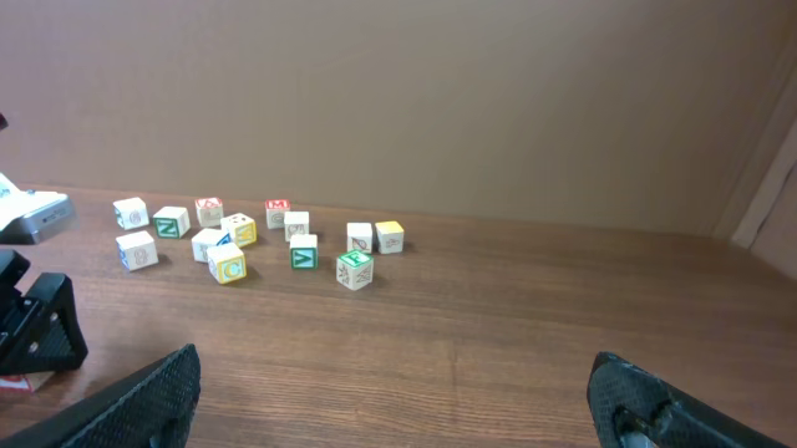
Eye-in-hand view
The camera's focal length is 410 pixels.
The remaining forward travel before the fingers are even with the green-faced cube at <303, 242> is 34.7 cm.
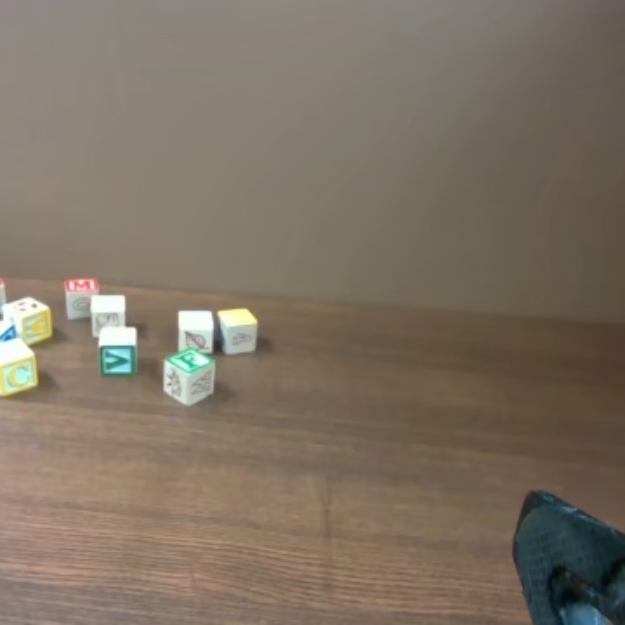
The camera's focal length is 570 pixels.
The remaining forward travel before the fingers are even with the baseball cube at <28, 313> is 37.6 cm.
